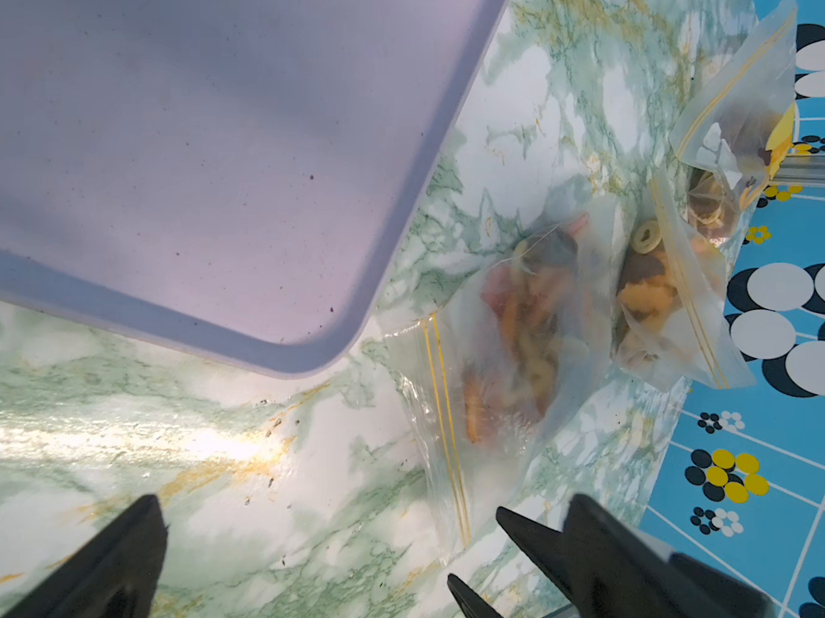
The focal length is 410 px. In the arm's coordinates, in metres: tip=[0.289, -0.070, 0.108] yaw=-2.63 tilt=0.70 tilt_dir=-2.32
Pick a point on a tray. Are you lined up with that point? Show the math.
Tray: at (130, 130)
Where the gripper would land if lowered vertically: (206, 363)
Gap right in the picture ~ -0.017 m
Gap up in the picture ~ 0.085 m
Picture right, in the arm's axes = (cos(yaw), sin(yaw)) = (cos(-2.63), sin(-2.63)) = (-0.872, -0.490)
Picture up, in the arm's axes = (-sin(yaw), cos(yaw)) = (0.490, -0.872)
Move = gap right * picture right + gap up * picture up = -0.017 * (-0.872, -0.490) + 0.085 * (0.490, -0.872) = (0.056, -0.066) m
Target = tip + move = (0.289, -0.070) + (0.056, -0.066) = (0.345, -0.136) m
Distance to move = sqrt(0.056**2 + (-0.066)**2) = 0.087 m
Lined up (within 0.02 m)? 0.087 >= 0.02, so no
